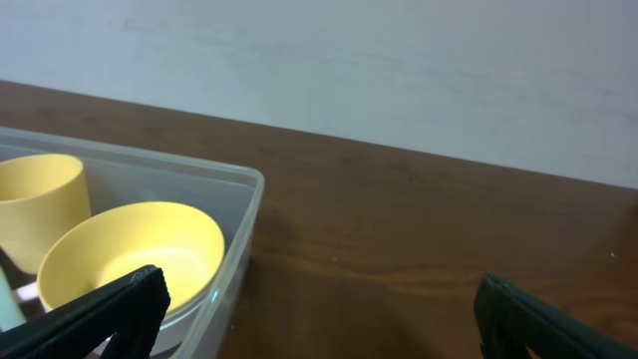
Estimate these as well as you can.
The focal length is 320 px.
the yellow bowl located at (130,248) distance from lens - 27.7 cm
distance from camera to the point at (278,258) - 33.4 cm
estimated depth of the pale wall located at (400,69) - 52.3 cm
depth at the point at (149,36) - 55.0 cm
